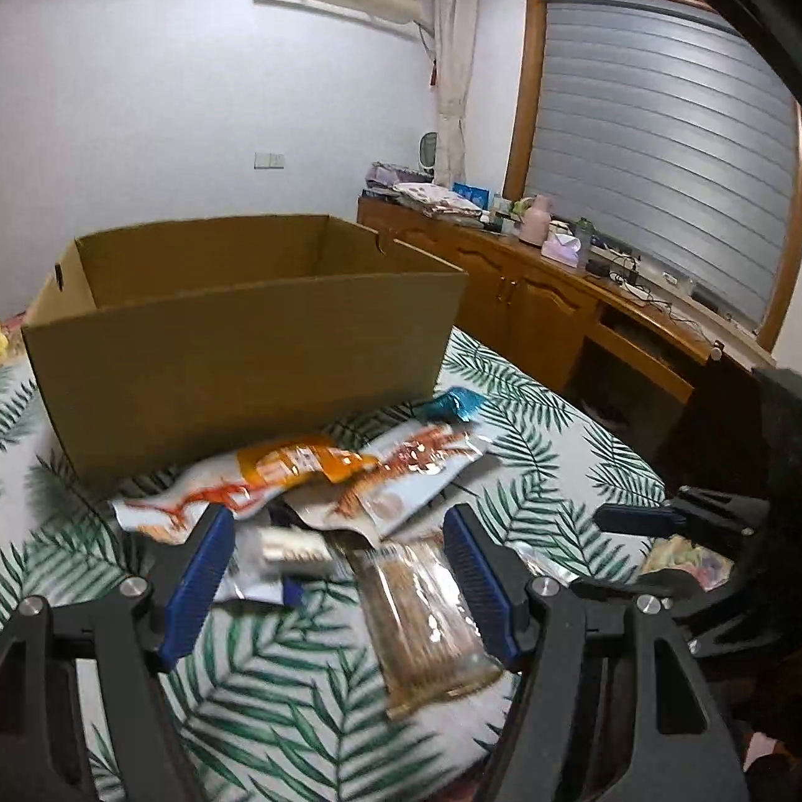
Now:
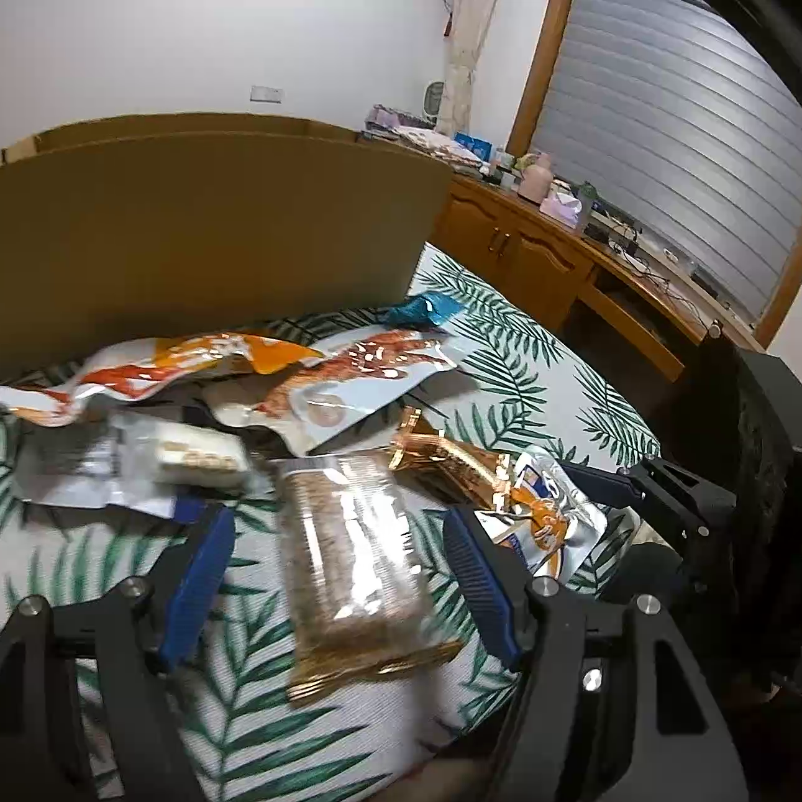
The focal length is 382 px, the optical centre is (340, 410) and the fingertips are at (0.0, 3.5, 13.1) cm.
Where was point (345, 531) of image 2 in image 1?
[417, 600]
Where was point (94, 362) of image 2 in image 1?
[189, 477]
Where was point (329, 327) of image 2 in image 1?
[374, 425]
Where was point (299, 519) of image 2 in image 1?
[381, 595]
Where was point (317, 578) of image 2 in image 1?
[400, 635]
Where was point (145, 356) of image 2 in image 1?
[233, 470]
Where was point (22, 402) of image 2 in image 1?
[141, 520]
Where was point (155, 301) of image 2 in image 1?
[230, 419]
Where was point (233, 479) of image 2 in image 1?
[322, 567]
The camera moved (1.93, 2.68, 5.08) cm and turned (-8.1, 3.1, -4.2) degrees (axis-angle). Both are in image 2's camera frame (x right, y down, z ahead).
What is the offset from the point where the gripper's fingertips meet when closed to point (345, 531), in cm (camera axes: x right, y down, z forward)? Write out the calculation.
Same point in image 1: (417, 600)
Lens distortion: too large to triangulate
Estimated depth ≈ 13.1 cm
Right of the camera ≈ 0.2 cm
Down from the camera ≈ 4.3 cm
From the fingertips = (right, down, depth) - fingertips = (0.2, 4.3, 13.1) - (0.0, 3.5, 13.1) = (0.2, 0.8, 0.0) cm
Between the fingers? yes
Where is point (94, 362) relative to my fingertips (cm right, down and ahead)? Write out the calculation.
Same point in image 1: (189, 477)
Lens distortion: too large to triangulate
Estimated depth ≈ 15.8 cm
Right of the camera ≈ -12.1 cm
Down from the camera ≈ -2.4 cm
From the fingertips = (right, down, depth) - fingertips = (-12.1, -2.4, 15.8) - (0.0, 3.5, 13.1) = (-12.1, -5.9, 2.7) cm
Between the fingers? no
